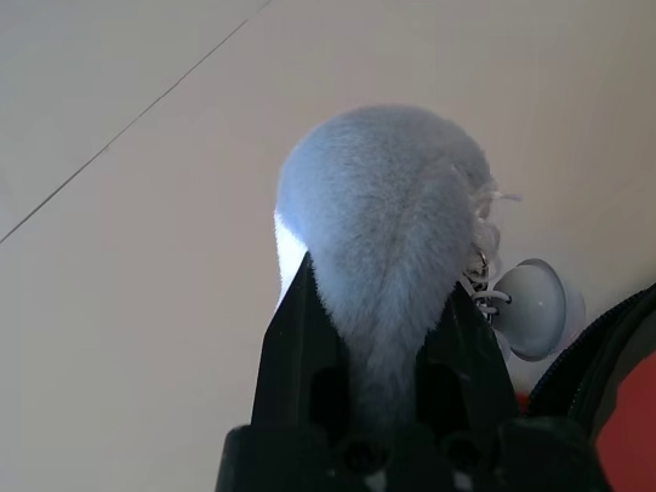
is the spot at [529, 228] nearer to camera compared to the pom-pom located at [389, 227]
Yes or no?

No.

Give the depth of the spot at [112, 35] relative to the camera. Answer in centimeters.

Approx. 41.1 centimeters.

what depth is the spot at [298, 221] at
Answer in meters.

Approx. 0.110 meters.

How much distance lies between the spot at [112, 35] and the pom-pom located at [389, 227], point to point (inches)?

Approx. 16.2 inches.

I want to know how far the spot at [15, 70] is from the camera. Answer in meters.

Approx. 0.443 meters.

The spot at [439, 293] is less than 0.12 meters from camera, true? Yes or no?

Yes.

